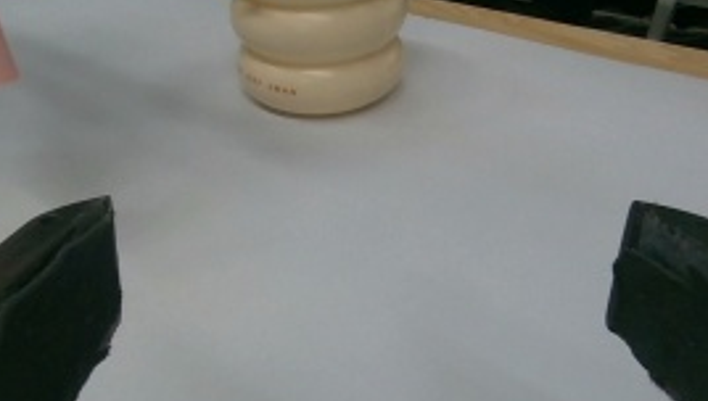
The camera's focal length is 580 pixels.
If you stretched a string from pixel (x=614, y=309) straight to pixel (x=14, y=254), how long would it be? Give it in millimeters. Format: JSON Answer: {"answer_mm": 87}
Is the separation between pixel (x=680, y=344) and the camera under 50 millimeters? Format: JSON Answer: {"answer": false}
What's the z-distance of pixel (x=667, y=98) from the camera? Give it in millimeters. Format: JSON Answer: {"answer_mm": 349}
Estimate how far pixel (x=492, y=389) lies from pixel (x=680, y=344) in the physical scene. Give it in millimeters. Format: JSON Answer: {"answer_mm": 120}
